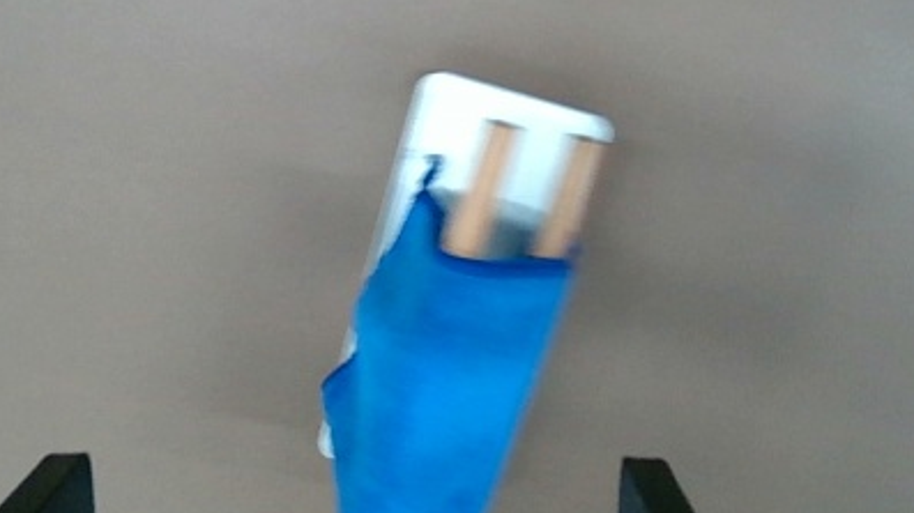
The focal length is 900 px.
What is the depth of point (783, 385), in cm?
52.9
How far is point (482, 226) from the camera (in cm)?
38.5
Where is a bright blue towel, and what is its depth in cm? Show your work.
Position in the image: (422, 408)
Edges: (356, 349), (521, 413)
Apparent span = √((521 - 356)² + (413 - 349)²) = 177 px
Physical span ≈ 8.5 cm
Depth = focal length · physical span / apparent span = 900 · 8.5 / 177 = 43.2 cm
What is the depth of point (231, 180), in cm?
51.4
